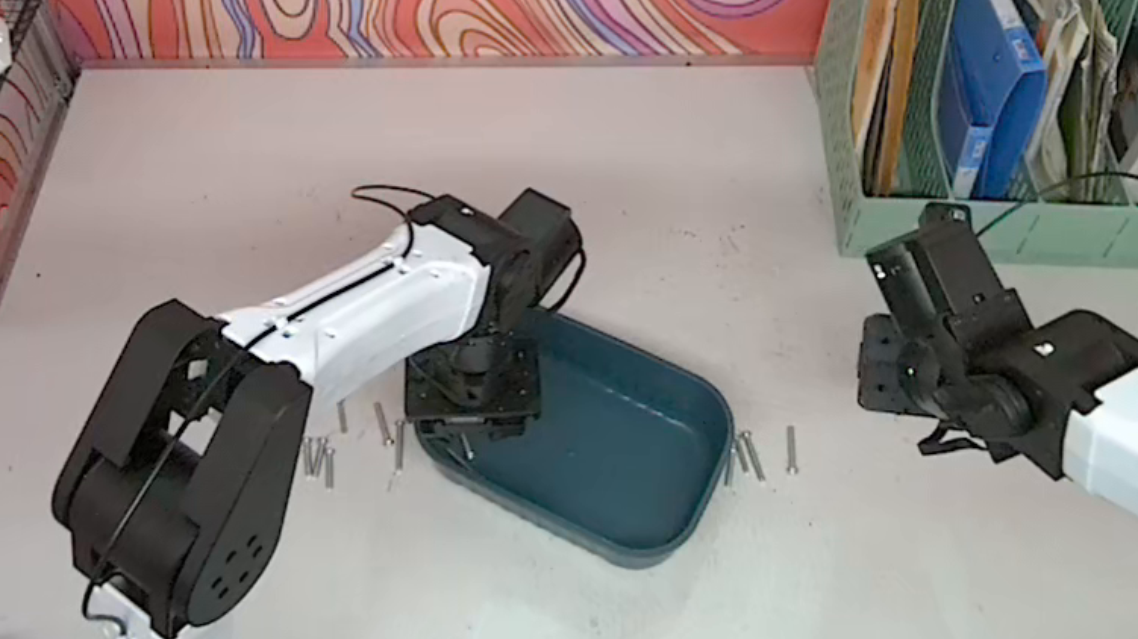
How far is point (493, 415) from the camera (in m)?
0.819
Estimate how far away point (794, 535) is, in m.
0.907
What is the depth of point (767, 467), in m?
0.933
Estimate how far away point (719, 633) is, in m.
0.853
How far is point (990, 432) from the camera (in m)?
0.599
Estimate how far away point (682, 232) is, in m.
1.089
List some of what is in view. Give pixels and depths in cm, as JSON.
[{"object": "blue binder in organizer", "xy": [996, 117], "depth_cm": 95.5}]
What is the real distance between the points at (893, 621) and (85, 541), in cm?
62.5
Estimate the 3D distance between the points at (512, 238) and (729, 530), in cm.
36.8
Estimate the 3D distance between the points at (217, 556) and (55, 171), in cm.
76.0
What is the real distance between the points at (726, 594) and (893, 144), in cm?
39.8
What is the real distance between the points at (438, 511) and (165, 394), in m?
0.441
